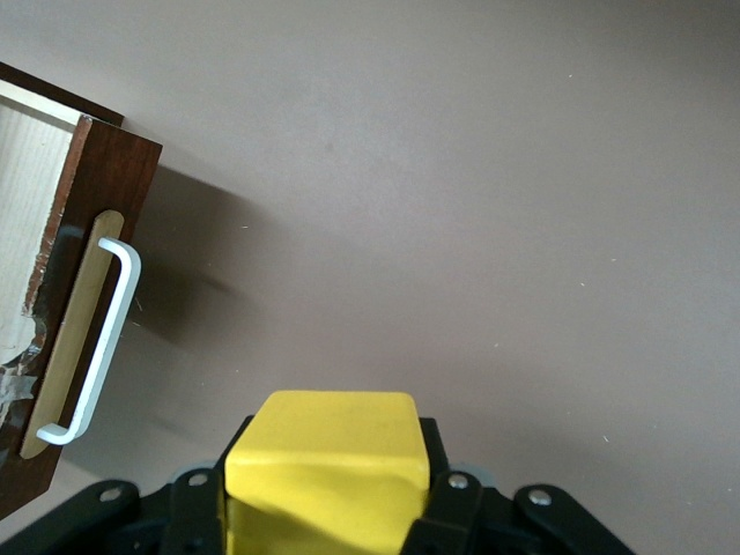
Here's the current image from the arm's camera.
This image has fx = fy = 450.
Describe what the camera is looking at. The view looks down at a plain grey surface with a few tiny pale specks on it. On the left is part of a dark brown wooden piece, open at the top like a drawer, with a white handle on its front. A yellow block-shaped part with black arms on either side sticks up from the bottom edge and looks like part of the gripper.
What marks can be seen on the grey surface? It has small pale specks scattered across it.
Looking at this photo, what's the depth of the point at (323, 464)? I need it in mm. 108
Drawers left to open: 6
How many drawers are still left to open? There are 6 drawers left to open.
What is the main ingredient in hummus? Chickpeas
